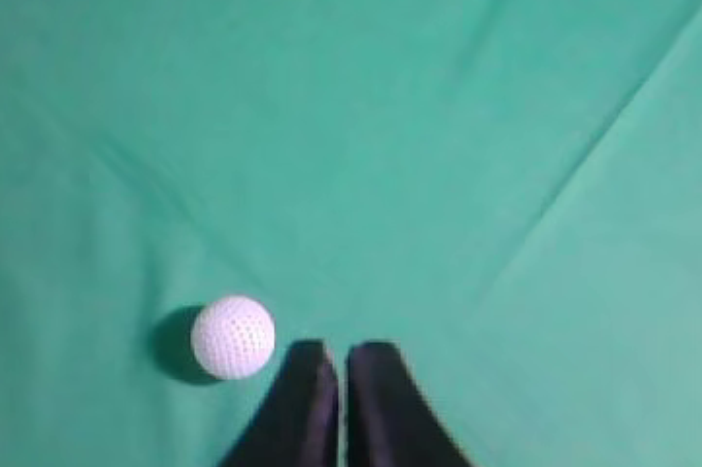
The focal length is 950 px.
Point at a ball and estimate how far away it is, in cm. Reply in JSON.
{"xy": [232, 331], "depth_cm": 45.3}
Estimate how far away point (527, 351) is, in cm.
49.2
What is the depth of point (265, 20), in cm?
56.9
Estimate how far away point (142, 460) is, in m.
0.466
